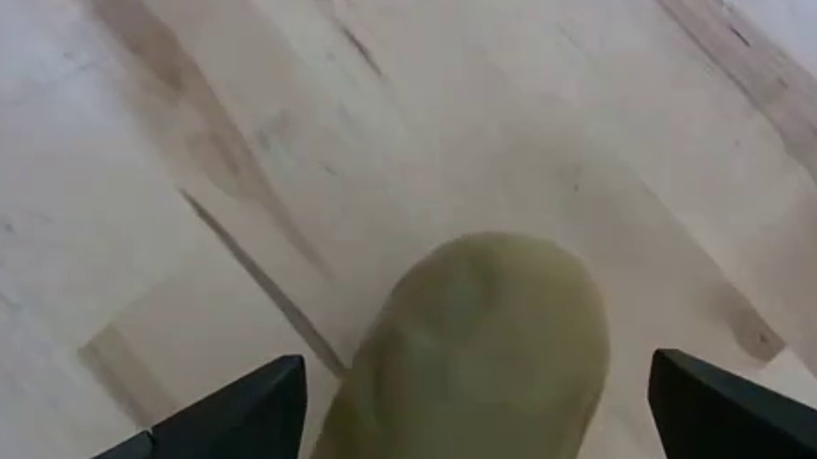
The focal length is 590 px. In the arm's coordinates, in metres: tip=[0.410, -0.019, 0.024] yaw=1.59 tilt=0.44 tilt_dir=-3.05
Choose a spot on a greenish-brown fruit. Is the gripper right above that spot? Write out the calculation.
Greenish-brown fruit: at (461, 407)
Spot straight below the gripper: (493, 383)
Error right in the picture ~ -0.006 m
Error up in the picture ~ -0.003 m
Picture right, in the arm's axes = (cos(yaw), sin(yaw)) = (cos(1.59), sin(1.59)) = (-0.019, 1.000)
Picture up, in the arm's axes = (-sin(yaw), cos(yaw)) = (-1.000, -0.019)
Move = error right * picture right + error up * picture up = -0.006 * (-0.019, 1.000) + (-0.003) * (-1.000, -0.019) = (0.003, -0.006) m
Target = tip + move = (0.410, -0.019) + (0.003, -0.006) = (0.413, -0.025) m
Distance to move = sqrt(0.003**2 + (-0.006)**2) = 0.007 m
Lined up (within 0.02 m)? 0.007 < 0.02, so yes
